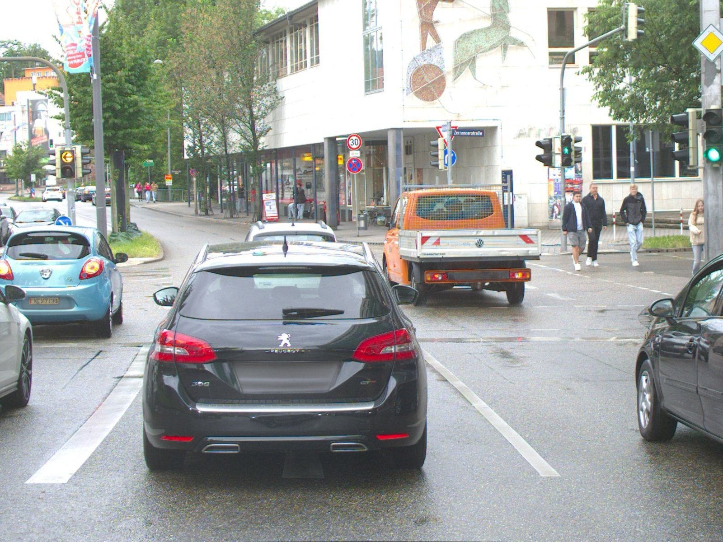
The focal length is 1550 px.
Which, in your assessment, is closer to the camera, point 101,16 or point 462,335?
point 462,335

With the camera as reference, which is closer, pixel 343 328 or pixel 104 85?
pixel 343 328

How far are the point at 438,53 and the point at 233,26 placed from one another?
84.1ft

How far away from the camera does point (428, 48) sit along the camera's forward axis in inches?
2156

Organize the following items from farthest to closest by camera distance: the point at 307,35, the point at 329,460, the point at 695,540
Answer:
the point at 307,35 → the point at 329,460 → the point at 695,540

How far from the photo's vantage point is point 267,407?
8.88 meters

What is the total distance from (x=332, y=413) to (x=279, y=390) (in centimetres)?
33

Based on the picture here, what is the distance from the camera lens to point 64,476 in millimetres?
9755

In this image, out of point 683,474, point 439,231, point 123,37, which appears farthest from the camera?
point 123,37

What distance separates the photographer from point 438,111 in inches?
2165

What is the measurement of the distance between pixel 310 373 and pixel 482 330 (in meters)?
12.2

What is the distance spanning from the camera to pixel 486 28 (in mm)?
55239

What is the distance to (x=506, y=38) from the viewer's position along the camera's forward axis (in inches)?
2184

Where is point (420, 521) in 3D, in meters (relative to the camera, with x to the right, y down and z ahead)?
(0.31, 1.34, 8.34)

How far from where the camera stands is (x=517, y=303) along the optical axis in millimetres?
25981

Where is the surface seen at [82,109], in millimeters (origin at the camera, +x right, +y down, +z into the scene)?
(-8689, -4976, 48215)

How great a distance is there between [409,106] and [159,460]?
45.9 m

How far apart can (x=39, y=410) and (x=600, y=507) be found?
20.1 ft

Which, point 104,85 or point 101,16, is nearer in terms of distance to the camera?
point 101,16

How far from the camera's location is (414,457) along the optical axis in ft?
31.3

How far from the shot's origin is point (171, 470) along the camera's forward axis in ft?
29.3

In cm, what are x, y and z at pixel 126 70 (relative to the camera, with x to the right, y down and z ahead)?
(-726, -616, 4776)

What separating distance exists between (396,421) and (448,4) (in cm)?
4720
